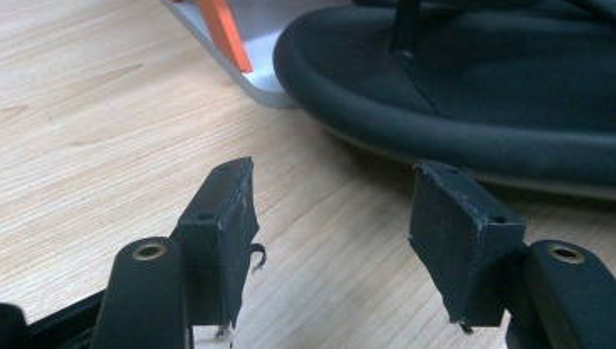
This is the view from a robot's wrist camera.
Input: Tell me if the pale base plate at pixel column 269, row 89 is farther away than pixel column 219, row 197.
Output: yes
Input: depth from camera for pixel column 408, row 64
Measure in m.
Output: 0.172 m
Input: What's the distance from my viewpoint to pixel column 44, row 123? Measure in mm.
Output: 203 mm
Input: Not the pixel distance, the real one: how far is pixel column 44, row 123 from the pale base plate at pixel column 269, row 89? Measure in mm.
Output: 131 mm
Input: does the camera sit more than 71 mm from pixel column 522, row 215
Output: yes
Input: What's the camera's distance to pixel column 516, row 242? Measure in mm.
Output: 75 mm
